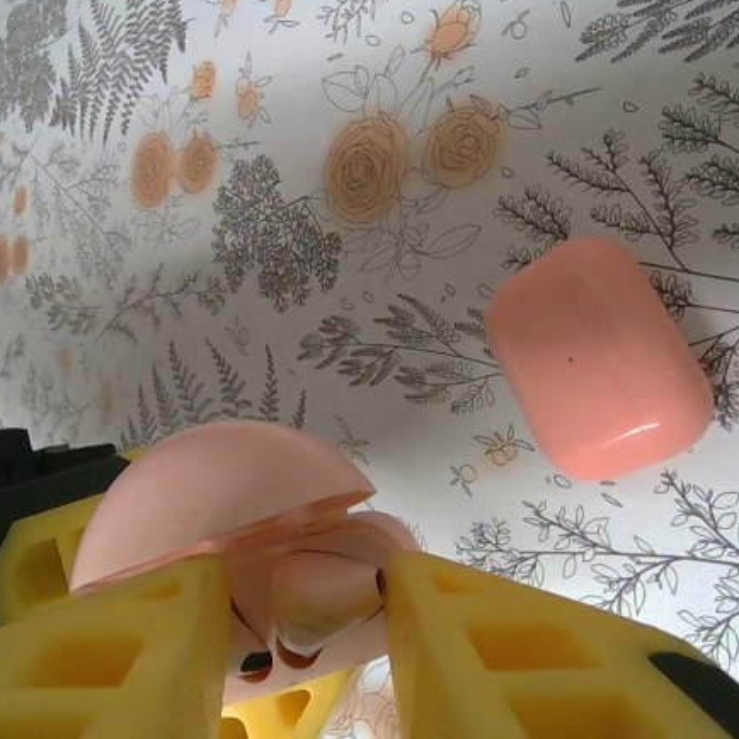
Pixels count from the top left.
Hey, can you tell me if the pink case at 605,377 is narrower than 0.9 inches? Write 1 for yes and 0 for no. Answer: 0
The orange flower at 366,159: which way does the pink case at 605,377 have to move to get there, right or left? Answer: left
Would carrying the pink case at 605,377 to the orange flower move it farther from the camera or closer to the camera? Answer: farther
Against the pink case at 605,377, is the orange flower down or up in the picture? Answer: up
